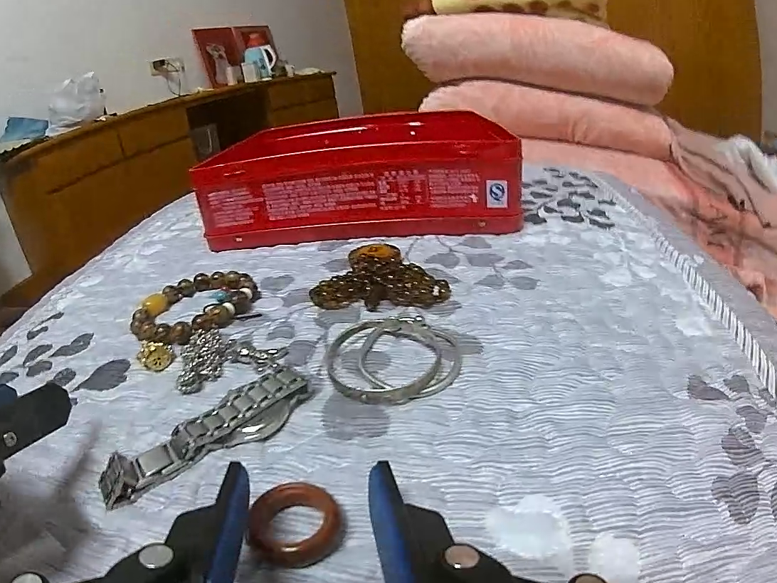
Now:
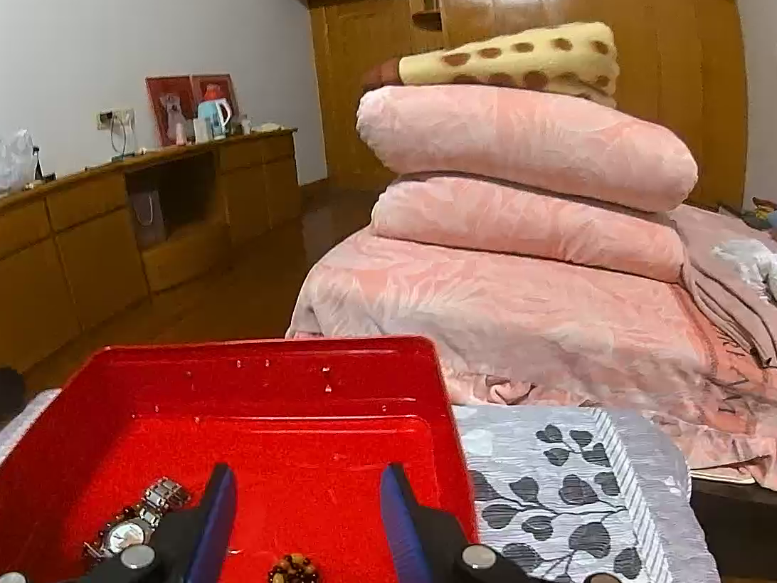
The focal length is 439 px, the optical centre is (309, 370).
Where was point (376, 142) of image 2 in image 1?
[418, 56]
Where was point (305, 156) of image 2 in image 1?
[343, 96]
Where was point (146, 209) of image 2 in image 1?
[205, 140]
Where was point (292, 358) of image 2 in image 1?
[392, 125]
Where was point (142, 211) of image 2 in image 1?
[202, 141]
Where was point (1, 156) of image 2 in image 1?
[73, 93]
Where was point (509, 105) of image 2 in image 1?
[518, 25]
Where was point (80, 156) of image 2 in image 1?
[138, 98]
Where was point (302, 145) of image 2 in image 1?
[340, 87]
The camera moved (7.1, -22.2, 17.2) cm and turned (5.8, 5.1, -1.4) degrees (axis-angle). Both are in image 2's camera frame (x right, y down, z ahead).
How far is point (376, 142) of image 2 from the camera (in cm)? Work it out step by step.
In image 1: (418, 56)
Lens distortion: too large to triangulate
Depth by eye ≈ 74.7 cm
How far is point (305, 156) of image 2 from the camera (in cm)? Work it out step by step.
In image 1: (343, 96)
Lens distortion: too large to triangulate
Depth by eye ≈ 342.5 cm
